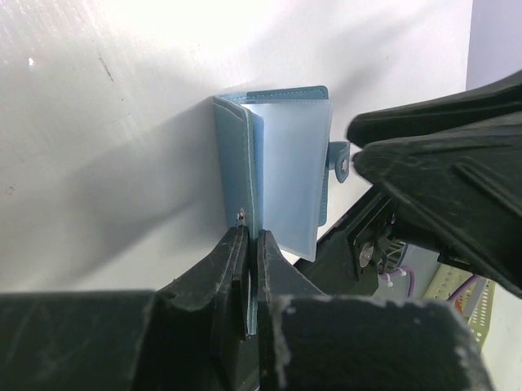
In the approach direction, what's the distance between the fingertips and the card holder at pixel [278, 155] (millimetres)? 63 mm along the approach axis.
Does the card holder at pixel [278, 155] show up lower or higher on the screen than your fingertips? The card holder at pixel [278, 155] is higher in the image.
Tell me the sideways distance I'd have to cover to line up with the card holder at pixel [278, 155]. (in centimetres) Probably 1.3 cm to the right.
